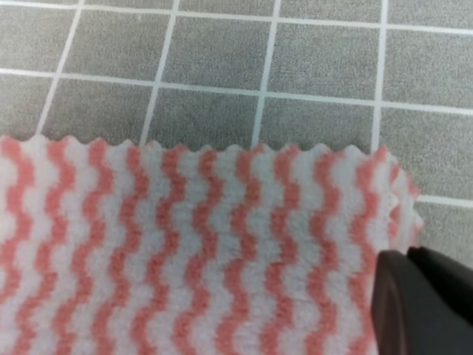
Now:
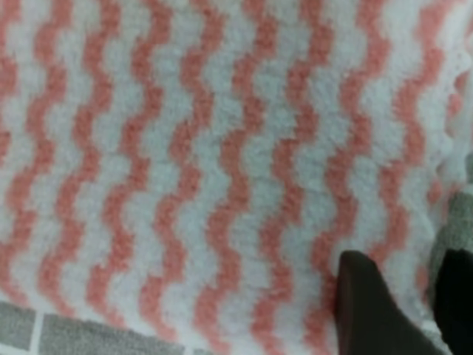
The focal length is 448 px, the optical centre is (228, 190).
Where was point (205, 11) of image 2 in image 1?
[209, 178]
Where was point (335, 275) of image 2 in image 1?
out of view
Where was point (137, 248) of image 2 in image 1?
out of view
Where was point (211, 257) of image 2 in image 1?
out of view
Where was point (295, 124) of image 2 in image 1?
[280, 251]
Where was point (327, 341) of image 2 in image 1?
out of view
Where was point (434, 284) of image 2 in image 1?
out of view
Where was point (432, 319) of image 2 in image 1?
out of view
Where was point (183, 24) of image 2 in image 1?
[194, 187]
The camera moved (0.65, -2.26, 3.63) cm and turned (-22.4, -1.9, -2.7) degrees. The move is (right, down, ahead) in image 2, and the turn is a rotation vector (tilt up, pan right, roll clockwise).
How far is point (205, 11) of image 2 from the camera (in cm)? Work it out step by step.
Same point in image 1: (209, 178)
Lens distortion: small
With the camera's turn undone = (209, 178) rotated by (22.4, 1.9, 2.7) degrees = (228, -9)
Parallax in x = 228 - 205 = 23 px
Pixels from centre = 228 - 228 = 0 px
Depth = (focal length × move right - pixels from centre × move ahead) / parallax = (448 × 0.65 - 0 × 3.63) / 23 = (291.2 - 0) / 23 = 291.2 / 23 = 12.7 cm
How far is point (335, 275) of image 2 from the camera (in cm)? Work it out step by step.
Same point in image 1: out of view, so can't triangulate
Depth ≈ 13.1 cm
